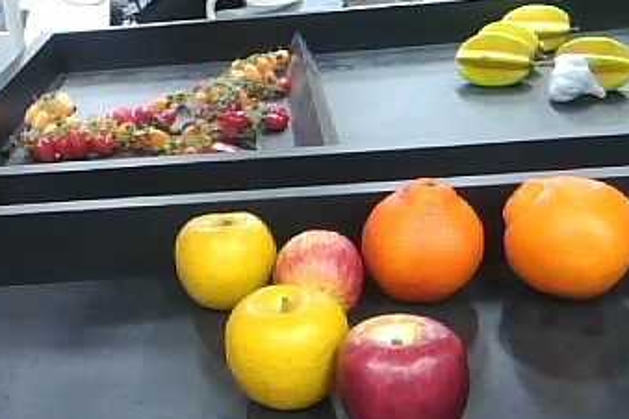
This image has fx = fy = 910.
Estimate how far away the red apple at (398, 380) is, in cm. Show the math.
True size ≈ 7.7 cm
Endpoints: (336, 380), (468, 380)
Size in pixels = 468 − 336 = 132 px
Depth = focal length × true size / size in pixels = 910 × 7.7 / 132 = 53.1 cm
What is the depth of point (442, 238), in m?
0.702
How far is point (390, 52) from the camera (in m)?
1.521
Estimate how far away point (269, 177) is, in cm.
89.8
